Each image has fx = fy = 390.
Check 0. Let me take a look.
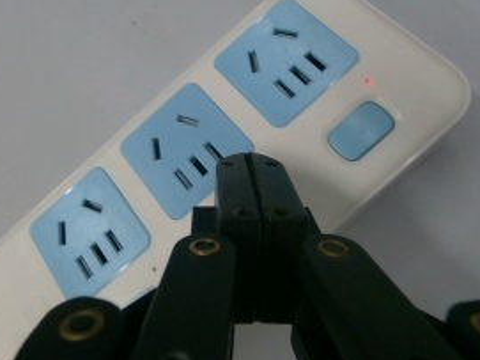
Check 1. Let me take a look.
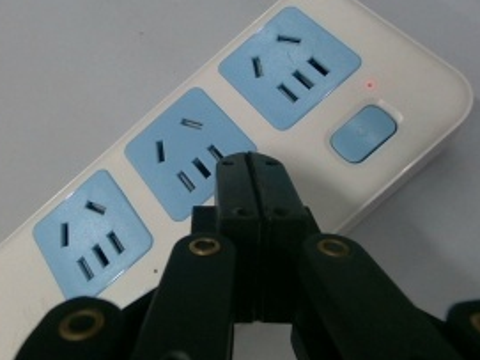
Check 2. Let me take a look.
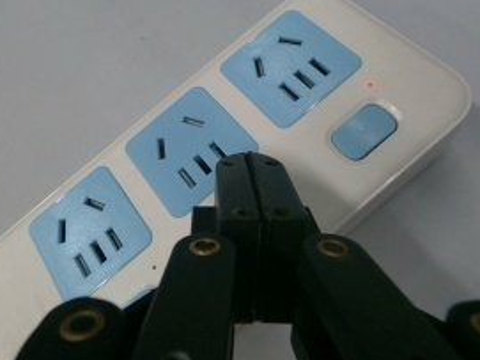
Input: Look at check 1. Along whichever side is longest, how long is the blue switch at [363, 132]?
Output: Best guess, 18 mm.
